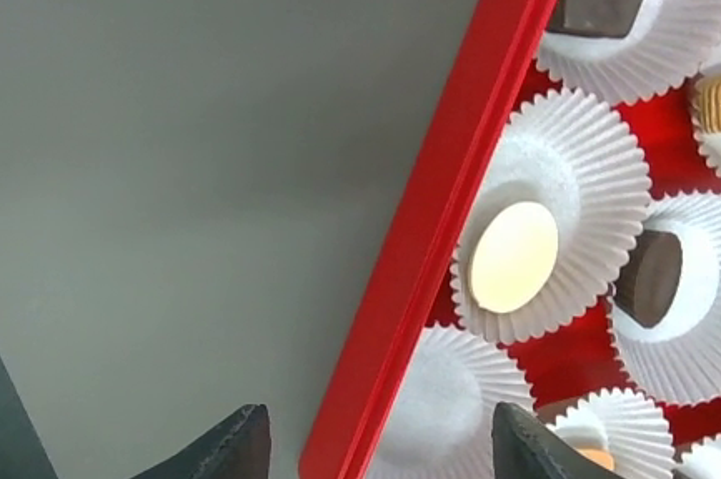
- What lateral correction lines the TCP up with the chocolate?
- 9.4 centimetres to the right
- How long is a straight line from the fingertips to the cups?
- 10.3 centimetres
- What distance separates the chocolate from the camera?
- 22.5 centimetres
